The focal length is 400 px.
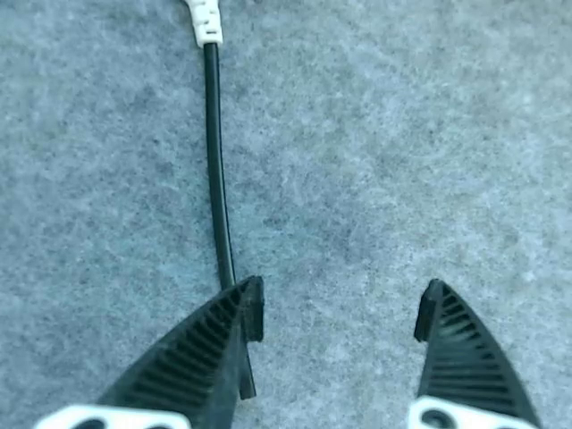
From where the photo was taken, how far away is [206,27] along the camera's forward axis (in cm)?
15.4

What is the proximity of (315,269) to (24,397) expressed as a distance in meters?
0.111

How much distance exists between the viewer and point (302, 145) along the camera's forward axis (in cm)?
15.4

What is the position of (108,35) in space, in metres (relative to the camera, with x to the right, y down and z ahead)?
(-0.072, -0.070, 0.157)

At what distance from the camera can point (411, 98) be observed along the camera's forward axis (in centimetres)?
15.8

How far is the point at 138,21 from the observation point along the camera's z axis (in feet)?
0.518

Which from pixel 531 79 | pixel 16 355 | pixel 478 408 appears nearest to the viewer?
pixel 478 408

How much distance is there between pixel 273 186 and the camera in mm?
152

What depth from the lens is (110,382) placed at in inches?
5.61

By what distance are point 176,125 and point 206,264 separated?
5.4cm

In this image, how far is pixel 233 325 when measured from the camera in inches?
4.03

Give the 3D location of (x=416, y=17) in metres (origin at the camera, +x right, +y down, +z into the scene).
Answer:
(0.049, -0.080, 0.164)

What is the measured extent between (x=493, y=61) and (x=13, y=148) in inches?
7.41

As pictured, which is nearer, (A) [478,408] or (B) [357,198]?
(A) [478,408]

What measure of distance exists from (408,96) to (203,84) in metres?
0.080

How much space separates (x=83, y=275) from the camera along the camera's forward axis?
0.146 metres

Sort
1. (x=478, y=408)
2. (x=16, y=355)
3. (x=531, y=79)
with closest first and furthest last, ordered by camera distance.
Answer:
(x=478, y=408) → (x=16, y=355) → (x=531, y=79)

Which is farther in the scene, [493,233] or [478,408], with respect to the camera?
[493,233]

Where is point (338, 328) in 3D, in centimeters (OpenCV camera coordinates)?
(1.6, 4.2, 14.8)

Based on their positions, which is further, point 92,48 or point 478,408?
point 92,48

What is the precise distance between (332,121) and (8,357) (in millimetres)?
145

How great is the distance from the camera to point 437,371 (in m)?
0.089

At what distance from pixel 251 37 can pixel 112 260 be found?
10.0 cm
